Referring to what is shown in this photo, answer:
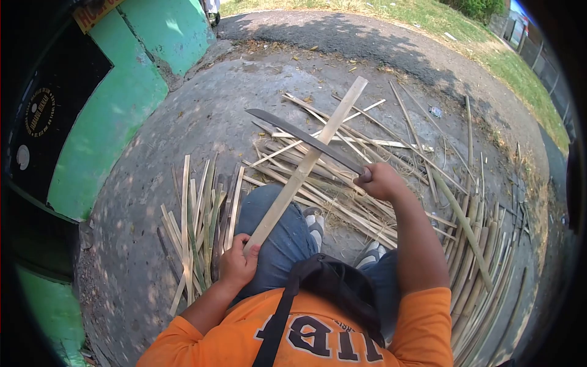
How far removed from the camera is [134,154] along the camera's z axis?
1031 mm

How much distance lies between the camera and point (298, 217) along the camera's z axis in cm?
46.3

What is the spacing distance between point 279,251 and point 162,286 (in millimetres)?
839

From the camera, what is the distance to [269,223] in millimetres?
404

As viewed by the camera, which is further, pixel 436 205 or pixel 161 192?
pixel 161 192

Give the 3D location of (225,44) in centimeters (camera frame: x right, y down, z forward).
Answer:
(-74.2, -153.5, 150.0)

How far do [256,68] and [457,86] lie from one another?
5.671 feet

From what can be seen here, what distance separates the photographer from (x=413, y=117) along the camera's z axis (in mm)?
973

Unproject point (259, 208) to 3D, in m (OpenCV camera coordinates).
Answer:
(-0.082, 0.050, 0.425)

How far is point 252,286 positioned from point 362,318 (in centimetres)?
25.8

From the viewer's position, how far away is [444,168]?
2.698ft

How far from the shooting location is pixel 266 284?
40.3 cm

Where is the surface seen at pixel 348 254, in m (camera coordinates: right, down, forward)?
(0.235, 0.293, 0.757)

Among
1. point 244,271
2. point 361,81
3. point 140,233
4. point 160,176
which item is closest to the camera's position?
point 244,271

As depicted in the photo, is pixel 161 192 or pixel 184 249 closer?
pixel 184 249

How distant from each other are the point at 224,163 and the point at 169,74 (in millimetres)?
1228

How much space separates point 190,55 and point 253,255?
80.55 inches

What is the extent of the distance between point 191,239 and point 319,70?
4.506 feet

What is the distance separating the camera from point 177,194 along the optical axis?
880mm

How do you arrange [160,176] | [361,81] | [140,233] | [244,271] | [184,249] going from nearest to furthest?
[244,271] < [361,81] < [184,249] < [140,233] < [160,176]

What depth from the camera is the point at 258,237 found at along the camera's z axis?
1.325ft

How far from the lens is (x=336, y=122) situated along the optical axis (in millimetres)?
410

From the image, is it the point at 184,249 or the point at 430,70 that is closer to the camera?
the point at 184,249
